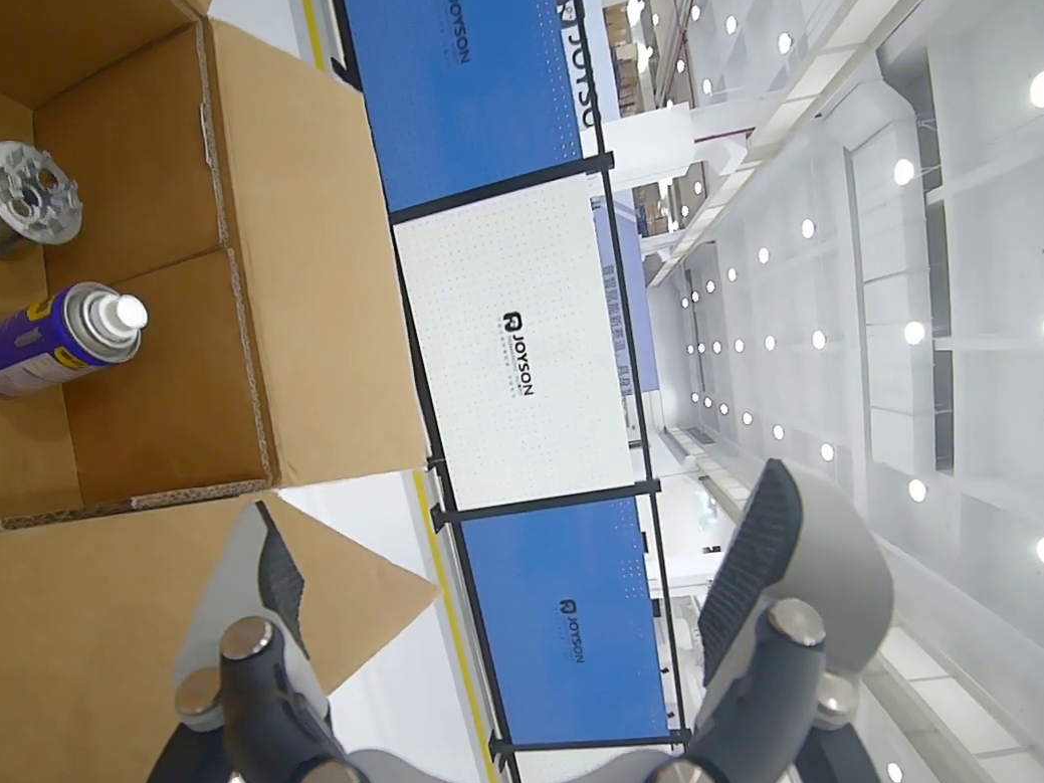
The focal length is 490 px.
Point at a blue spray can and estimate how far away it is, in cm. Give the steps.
Position in the image: (86, 327)
Edges: (42, 300), (69, 380)
Span in pixels = sqrt((69 - 42)**2 + (380 - 300)**2) = 84 px
Actual span ~ 4.4 cm
Distance = focal length * actual span / span in pixels = 490 * 4.4 / 84 = 25.7 cm
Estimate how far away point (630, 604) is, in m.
2.551
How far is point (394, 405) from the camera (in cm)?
37.0
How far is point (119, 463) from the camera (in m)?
0.315
